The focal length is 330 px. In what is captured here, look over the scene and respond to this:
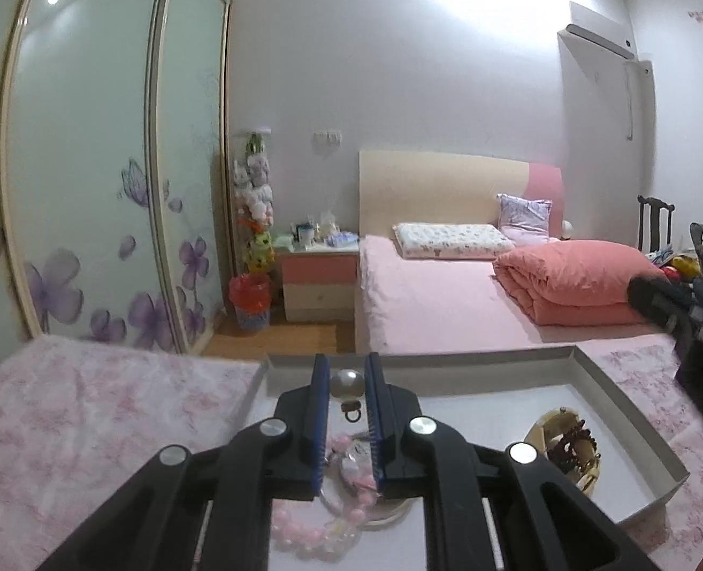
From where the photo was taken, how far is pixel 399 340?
97.3cm

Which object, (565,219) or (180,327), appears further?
(565,219)

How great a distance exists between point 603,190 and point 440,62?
1614 mm

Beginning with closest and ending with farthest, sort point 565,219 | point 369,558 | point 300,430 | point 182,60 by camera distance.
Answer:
point 300,430 → point 369,558 → point 182,60 → point 565,219

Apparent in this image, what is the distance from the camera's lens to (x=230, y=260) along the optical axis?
210.4 centimetres

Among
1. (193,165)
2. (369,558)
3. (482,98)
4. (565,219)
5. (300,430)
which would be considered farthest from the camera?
(565,219)

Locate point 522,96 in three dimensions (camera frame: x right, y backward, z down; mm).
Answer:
(1201, -1794, -1322)

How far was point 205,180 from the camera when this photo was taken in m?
1.704

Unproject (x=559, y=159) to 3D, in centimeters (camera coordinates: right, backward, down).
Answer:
(152.9, -192.9, -91.7)

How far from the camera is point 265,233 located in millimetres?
1962

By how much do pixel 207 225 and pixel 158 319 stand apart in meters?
0.692

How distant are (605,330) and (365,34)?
212.8 centimetres

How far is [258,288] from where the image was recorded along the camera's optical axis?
5.981ft

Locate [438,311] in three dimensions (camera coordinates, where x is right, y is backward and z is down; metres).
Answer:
(0.311, -1.141, 0.093)

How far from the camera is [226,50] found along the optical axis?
5.471ft

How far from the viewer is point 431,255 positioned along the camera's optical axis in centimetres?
165.9

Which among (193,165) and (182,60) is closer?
(182,60)

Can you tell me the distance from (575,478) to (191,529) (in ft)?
0.757

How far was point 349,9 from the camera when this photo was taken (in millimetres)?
1616

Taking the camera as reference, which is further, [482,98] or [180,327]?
[482,98]

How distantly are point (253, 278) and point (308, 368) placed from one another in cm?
170.0

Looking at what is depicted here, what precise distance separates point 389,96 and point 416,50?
400 millimetres

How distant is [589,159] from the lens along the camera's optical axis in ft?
6.273
